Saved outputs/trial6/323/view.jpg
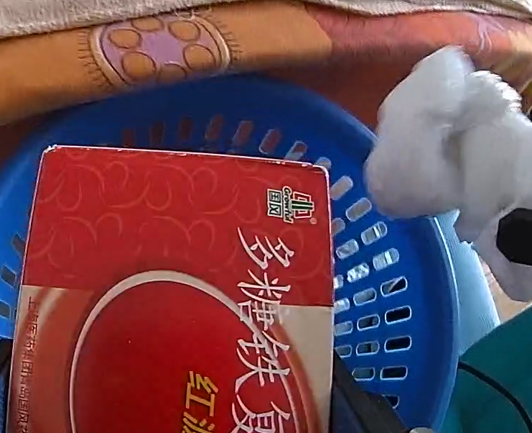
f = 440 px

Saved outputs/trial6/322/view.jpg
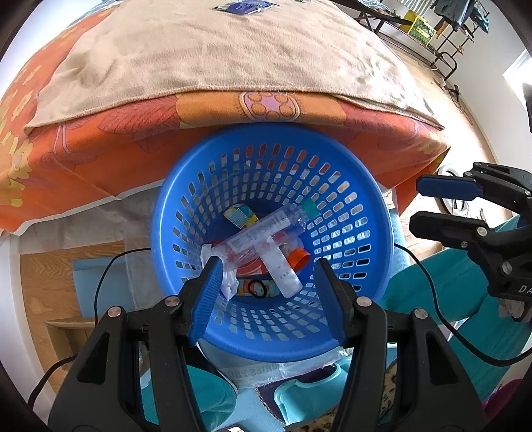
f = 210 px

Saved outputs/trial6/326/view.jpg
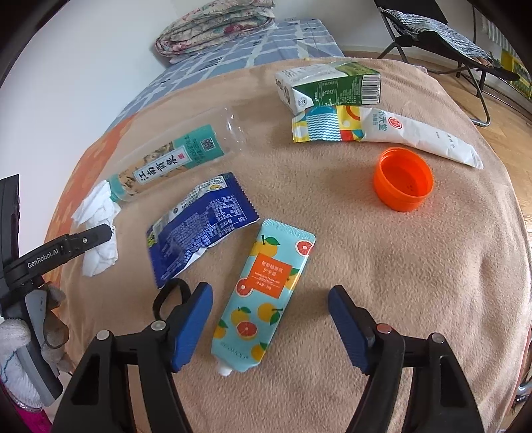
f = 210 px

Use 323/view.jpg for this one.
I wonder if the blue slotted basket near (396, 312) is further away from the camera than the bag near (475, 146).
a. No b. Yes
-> b. Yes
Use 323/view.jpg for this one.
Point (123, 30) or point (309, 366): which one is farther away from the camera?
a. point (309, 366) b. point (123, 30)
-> b. point (123, 30)
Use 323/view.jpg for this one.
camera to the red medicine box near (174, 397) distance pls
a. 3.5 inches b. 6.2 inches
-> a. 3.5 inches
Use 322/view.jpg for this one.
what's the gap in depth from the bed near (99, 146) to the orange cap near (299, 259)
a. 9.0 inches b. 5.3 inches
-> a. 9.0 inches
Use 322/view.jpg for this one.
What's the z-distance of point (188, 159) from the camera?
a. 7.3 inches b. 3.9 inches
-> a. 7.3 inches
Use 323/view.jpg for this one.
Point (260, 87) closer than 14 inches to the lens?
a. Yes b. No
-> a. Yes
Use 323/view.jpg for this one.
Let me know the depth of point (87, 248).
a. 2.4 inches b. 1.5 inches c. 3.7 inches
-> c. 3.7 inches
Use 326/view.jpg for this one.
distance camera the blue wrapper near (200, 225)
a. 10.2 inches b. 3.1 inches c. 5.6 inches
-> c. 5.6 inches
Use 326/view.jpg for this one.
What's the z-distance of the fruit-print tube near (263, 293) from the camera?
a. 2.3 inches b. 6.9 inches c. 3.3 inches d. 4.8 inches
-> d. 4.8 inches
